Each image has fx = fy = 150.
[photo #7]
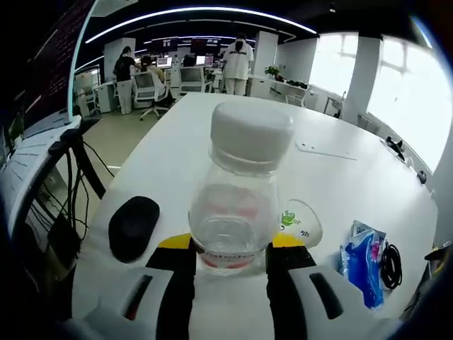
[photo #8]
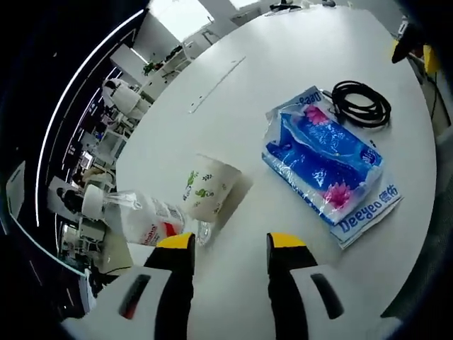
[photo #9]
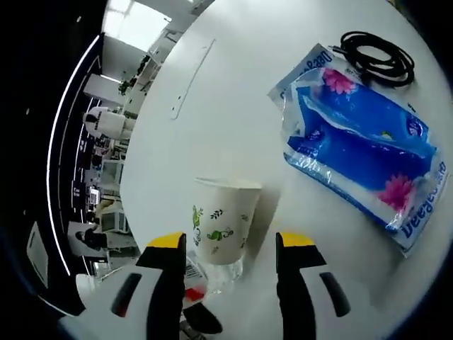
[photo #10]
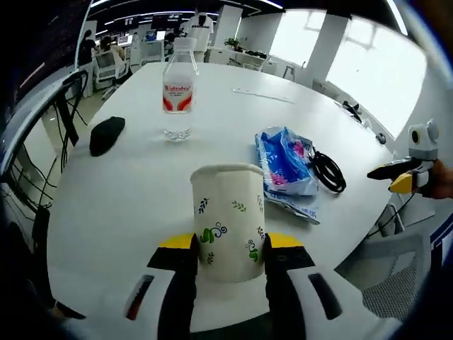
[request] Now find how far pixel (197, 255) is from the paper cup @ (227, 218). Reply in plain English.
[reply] My estimate is 0.038 m.
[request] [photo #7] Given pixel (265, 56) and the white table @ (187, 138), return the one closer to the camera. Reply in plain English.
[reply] The white table @ (187, 138).
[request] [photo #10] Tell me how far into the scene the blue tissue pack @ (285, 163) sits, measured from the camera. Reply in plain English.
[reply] Looks like 0.236 m.
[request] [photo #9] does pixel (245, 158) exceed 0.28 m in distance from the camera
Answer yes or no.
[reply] no
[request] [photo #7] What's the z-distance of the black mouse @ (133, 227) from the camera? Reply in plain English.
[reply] I'd estimate 0.153 m.
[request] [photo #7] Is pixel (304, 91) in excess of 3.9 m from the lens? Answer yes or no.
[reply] no
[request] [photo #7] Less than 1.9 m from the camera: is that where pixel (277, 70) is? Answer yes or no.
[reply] no
